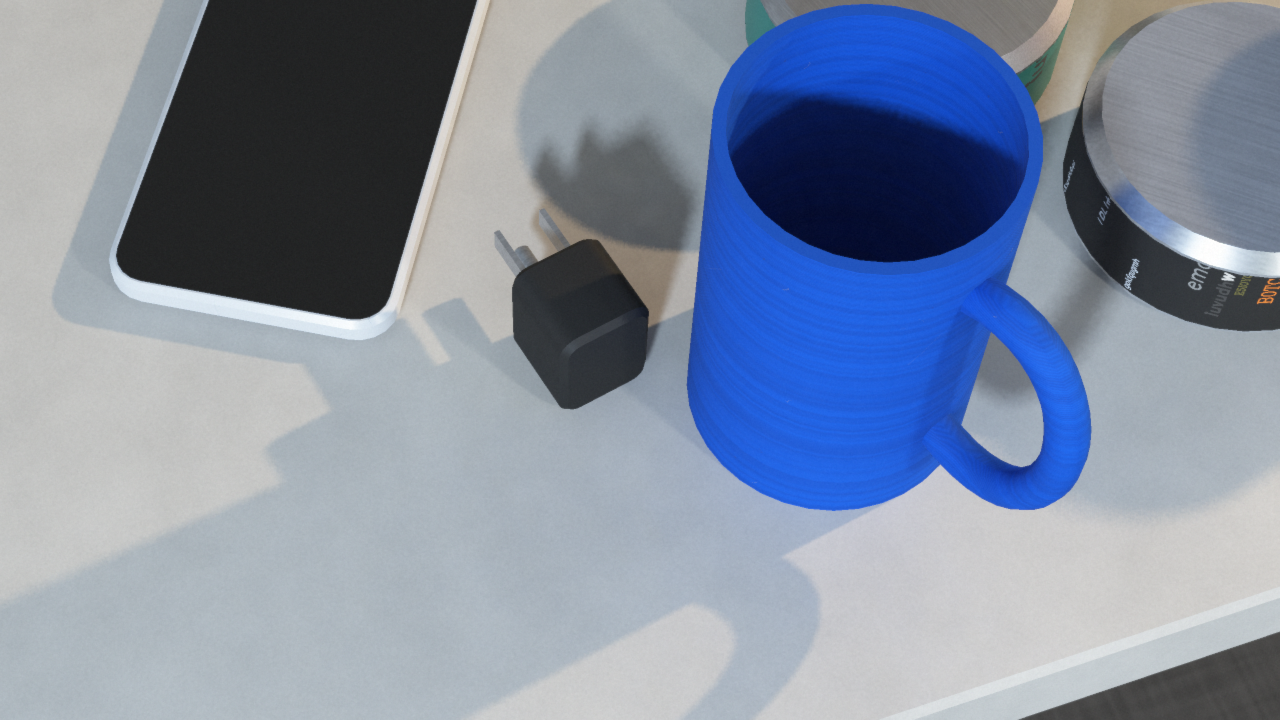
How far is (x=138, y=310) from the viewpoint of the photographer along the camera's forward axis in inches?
22.57

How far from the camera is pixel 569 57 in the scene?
24.31 inches

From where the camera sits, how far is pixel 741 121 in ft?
1.645

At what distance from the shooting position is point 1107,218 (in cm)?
56.9

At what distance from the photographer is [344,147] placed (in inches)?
23.24

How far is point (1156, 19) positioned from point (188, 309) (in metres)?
0.257

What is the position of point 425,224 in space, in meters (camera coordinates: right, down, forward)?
(-0.055, -0.035, 0.589)

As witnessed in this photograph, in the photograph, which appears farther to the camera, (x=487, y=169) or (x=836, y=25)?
(x=487, y=169)

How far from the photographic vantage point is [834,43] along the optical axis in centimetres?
50.0

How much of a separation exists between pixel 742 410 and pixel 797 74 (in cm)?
7.9

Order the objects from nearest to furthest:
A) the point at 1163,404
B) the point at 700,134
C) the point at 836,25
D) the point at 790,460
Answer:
the point at 836,25 < the point at 790,460 < the point at 1163,404 < the point at 700,134

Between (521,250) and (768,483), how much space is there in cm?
8.6

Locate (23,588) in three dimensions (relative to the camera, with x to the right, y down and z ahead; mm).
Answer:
(-144, 53, 534)

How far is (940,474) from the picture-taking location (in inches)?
21.93

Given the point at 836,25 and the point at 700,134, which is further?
the point at 700,134

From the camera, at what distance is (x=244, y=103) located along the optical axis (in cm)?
59.6

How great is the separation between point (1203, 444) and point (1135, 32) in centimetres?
10.7
